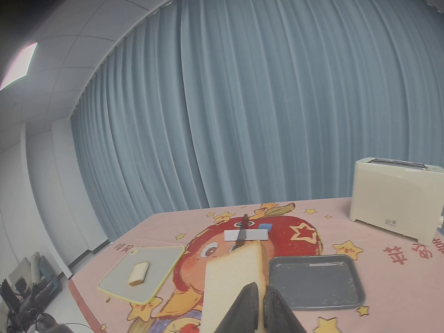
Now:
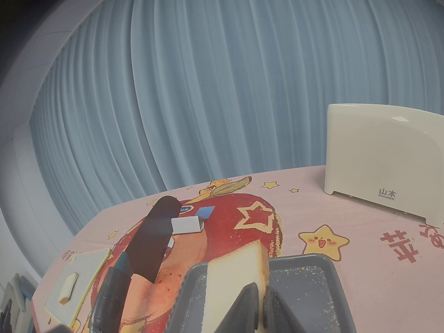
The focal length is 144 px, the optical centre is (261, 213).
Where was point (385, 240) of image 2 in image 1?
[386, 251]
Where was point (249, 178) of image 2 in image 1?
[293, 204]
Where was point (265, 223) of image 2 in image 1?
[311, 237]
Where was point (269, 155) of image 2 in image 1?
[302, 182]
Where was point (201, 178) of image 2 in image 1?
[240, 197]
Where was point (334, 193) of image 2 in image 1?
[356, 220]
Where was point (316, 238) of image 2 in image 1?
[343, 248]
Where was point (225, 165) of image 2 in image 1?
[263, 187]
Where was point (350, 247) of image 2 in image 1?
[363, 254]
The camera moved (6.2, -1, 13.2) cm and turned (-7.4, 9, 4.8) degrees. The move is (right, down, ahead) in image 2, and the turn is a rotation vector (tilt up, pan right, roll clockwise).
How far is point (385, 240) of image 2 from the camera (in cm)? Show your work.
Same point in image 1: (386, 251)
Lens distortion: too large to triangulate
Depth ≈ 14.9 cm
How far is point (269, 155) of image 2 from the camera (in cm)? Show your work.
Same point in image 1: (302, 182)
Lens distortion: small
With the camera's turn undone = (302, 182) rotated by (7.4, -9, -4.8) degrees = (276, 161)
Shift in x = 276 - 269 = 7 px, too small to triangulate
Depth ≈ 86.7 cm
